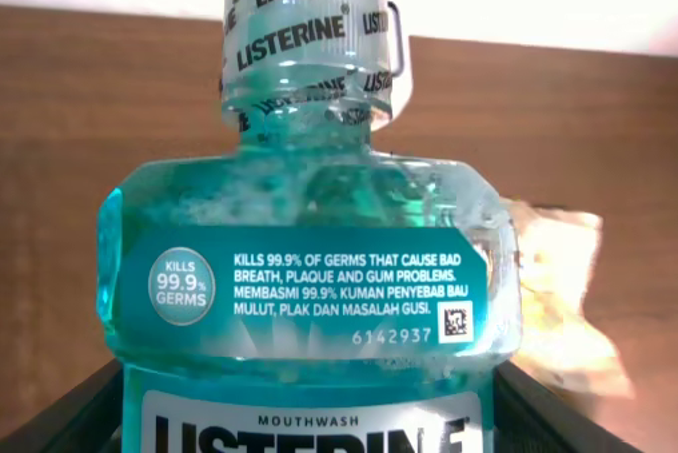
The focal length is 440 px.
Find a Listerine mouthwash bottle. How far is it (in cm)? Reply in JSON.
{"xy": [308, 304], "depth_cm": 6.3}
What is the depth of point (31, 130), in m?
0.411
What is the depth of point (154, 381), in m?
0.069
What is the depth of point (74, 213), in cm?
40.1
